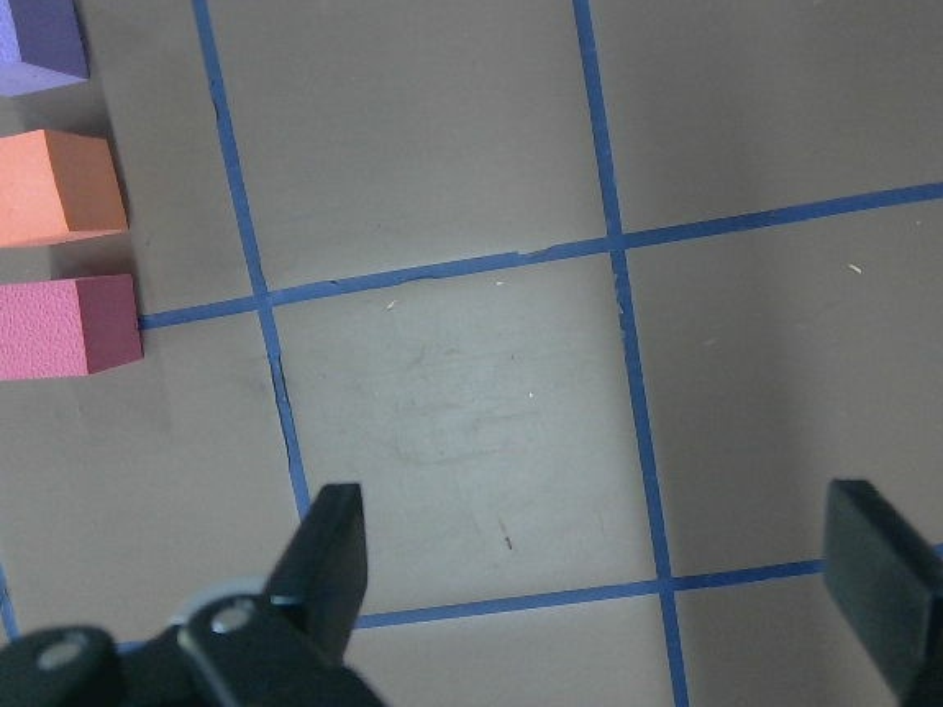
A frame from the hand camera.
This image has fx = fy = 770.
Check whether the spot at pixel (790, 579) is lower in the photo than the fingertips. Yes.
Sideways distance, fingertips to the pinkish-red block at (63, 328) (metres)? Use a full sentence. The lateral move that lines the hand up with the pinkish-red block at (63, 328) is 0.305 metres to the left.
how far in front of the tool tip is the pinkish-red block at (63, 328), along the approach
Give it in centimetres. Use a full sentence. Counting only the direction the gripper points, the pinkish-red block at (63, 328) is ahead of the jaw tips by 29.4 centimetres.
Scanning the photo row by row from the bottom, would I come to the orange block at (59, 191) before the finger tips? No.
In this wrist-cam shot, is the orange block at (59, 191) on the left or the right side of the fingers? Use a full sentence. For alignment with the orange block at (59, 191), the direction of travel is left.
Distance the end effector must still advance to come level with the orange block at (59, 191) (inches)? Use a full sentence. The forward offset of the orange block at (59, 191) from the gripper's fingertips along the gripper's axis is 12.0 inches.
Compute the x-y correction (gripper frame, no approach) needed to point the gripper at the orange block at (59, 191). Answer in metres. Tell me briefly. Move 0.303 metres to the left and 0.047 metres up.
